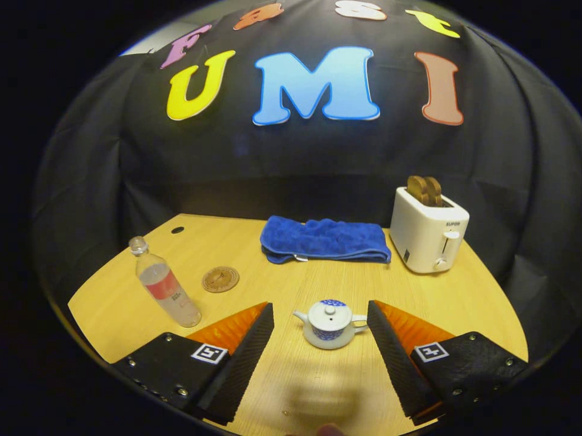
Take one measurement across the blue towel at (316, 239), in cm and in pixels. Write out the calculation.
Real size: about 32.9 cm
Edge pixels: (260, 239), (385, 239)
Size in pixels = 385 - 260 = 125 px
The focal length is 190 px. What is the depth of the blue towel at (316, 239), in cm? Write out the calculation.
Distance from the camera = focal length * real size / size in pixels = 190 * 32.9 / 125 = 50.0 cm
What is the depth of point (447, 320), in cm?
24.8
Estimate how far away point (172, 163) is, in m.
0.57
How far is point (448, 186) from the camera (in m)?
0.51
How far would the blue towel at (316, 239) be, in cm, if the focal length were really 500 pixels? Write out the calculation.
Distance from the camera = focal length * real size / size in pixels = 500 * 32.9 / 125 = 131.6 cm
